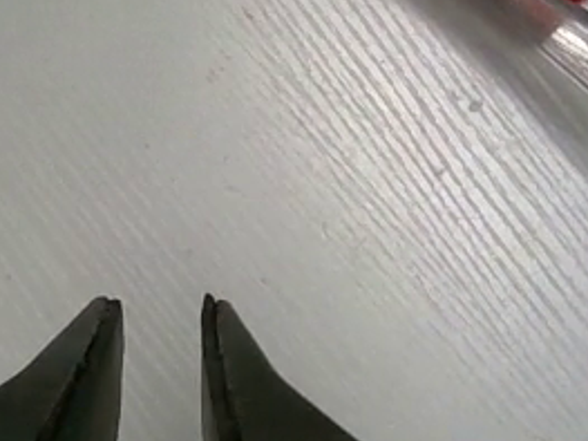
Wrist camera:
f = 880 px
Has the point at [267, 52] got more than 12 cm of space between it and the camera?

yes

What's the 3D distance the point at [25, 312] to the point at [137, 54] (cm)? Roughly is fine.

9 cm

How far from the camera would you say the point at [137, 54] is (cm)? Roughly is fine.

28 cm

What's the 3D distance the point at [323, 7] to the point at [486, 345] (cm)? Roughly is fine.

11 cm

